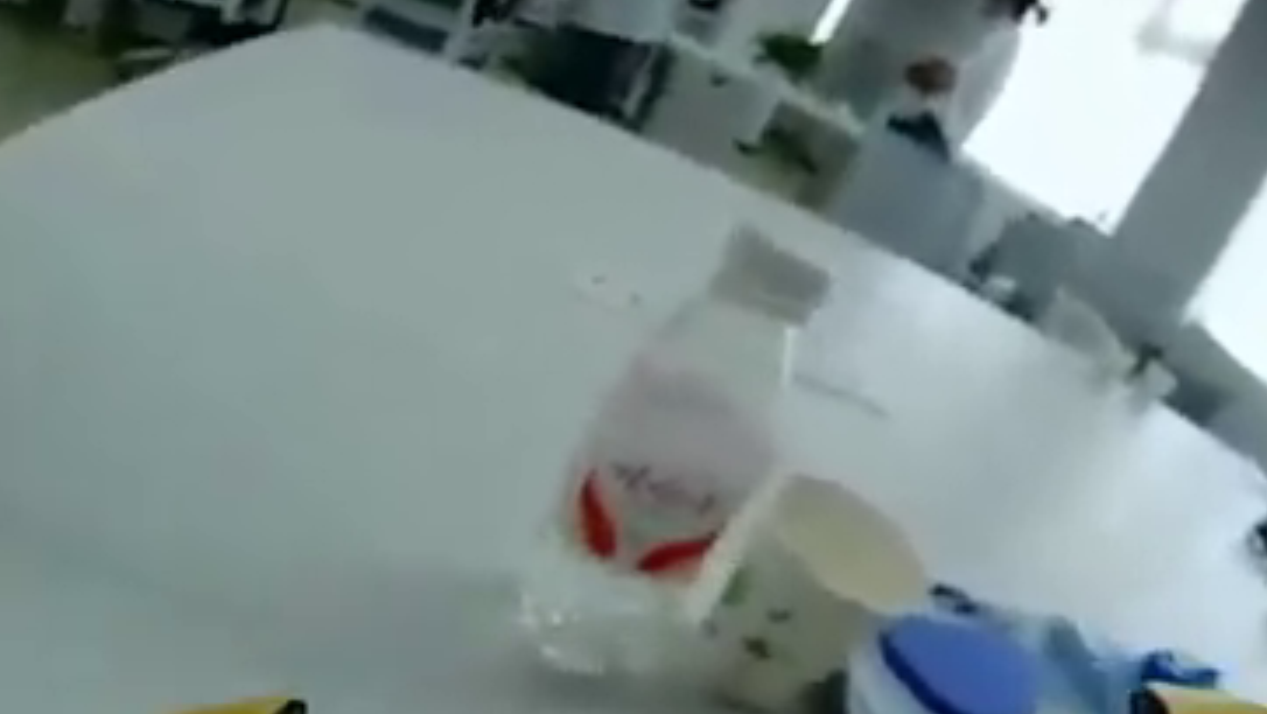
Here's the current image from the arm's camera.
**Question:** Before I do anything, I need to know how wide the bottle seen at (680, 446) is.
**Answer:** Roughly 5.4cm.

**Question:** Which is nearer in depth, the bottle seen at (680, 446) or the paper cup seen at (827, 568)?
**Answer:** The bottle.

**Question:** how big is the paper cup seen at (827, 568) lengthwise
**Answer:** Roughly 8.8cm.

